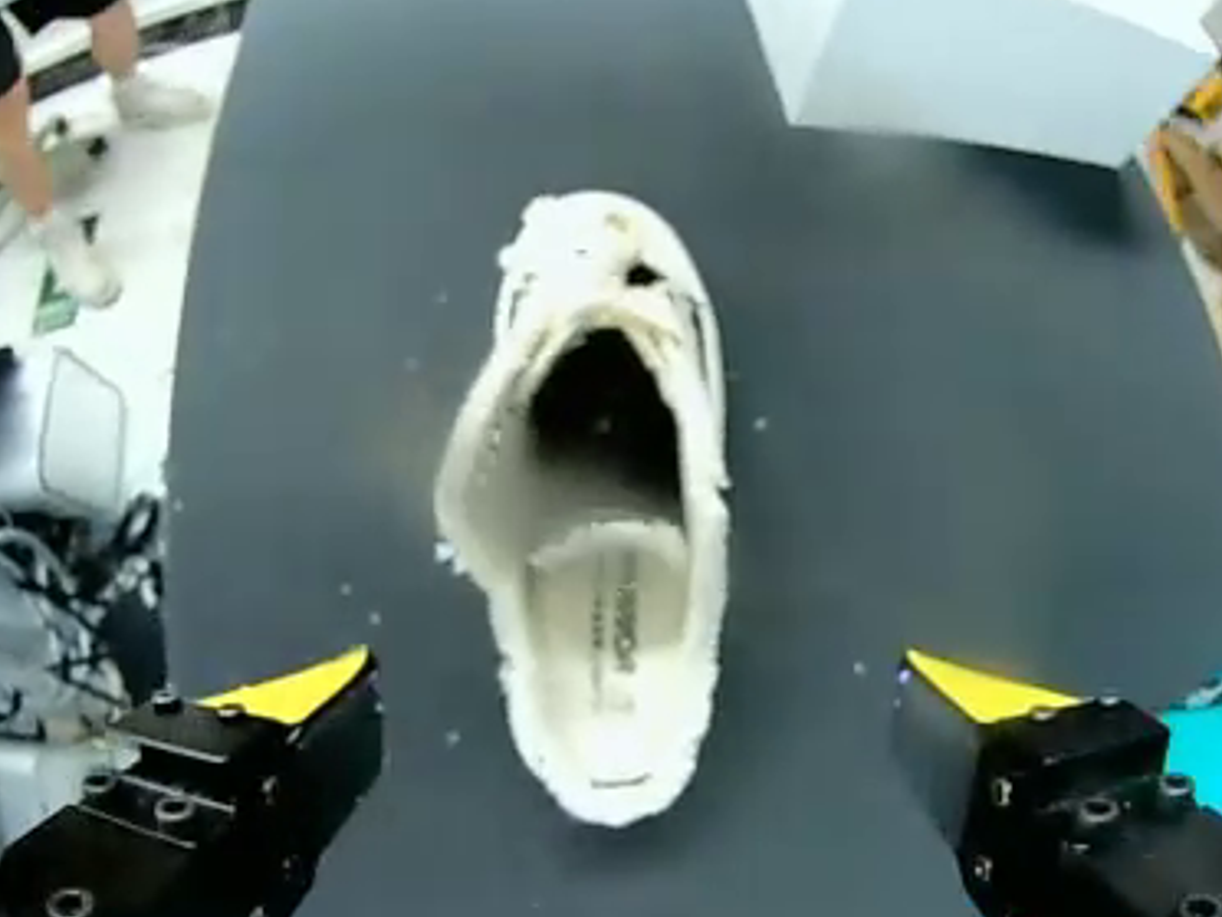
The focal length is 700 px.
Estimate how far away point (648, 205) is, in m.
0.360
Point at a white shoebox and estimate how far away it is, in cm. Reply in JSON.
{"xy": [1026, 24], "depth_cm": 30.3}
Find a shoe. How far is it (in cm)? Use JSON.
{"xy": [583, 468], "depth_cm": 26.5}
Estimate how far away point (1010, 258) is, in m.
0.381
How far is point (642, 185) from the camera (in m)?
0.364
